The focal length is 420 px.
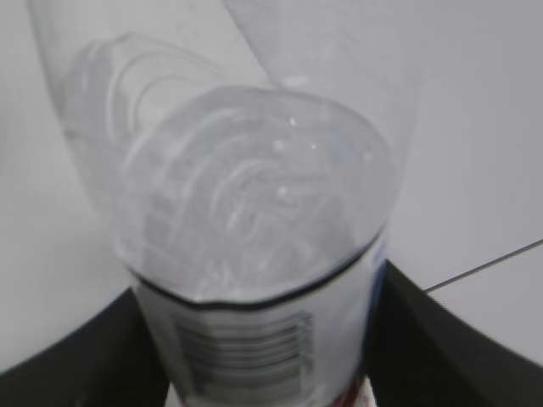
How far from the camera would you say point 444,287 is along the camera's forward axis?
275 millimetres

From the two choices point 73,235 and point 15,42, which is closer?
point 73,235

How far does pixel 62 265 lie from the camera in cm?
18.3

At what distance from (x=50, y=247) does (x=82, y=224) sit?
2.1 cm

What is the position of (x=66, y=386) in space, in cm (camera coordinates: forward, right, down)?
(6.2, -3.1, 2.9)

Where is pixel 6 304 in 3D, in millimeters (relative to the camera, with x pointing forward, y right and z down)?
(158, -101, 44)

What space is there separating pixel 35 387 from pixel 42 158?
0.169 metres

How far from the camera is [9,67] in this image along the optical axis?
0.222 meters

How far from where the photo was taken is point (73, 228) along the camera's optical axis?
0.197m

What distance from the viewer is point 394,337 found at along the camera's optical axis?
87 millimetres

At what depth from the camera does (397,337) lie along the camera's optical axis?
85mm

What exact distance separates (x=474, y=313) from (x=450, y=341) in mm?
227

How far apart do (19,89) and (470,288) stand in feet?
0.952

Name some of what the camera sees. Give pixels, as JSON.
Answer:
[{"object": "bottle", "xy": [255, 220]}]

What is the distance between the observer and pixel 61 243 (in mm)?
188

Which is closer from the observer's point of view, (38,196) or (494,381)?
(494,381)

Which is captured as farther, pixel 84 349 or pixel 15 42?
pixel 15 42

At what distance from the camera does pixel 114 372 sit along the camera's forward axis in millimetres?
69
